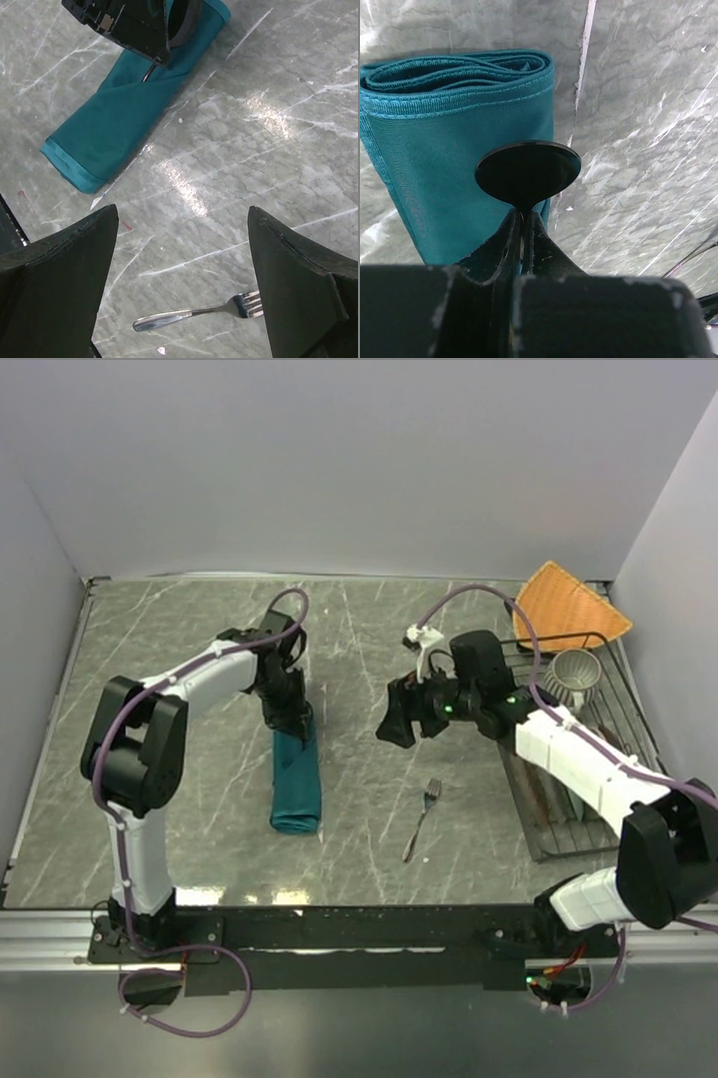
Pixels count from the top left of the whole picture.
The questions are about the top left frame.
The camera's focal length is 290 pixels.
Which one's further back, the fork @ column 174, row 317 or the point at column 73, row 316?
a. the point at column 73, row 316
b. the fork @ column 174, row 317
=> b.
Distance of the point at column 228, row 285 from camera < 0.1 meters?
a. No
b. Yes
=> a.
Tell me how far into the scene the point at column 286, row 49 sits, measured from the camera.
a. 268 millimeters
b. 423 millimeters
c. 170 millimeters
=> a.
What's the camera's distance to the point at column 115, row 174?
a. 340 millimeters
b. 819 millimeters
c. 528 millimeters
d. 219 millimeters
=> a.
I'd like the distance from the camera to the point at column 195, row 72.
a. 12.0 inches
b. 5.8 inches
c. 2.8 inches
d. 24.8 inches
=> a.
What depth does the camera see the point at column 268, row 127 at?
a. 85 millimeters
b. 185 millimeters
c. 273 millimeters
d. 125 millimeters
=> c.
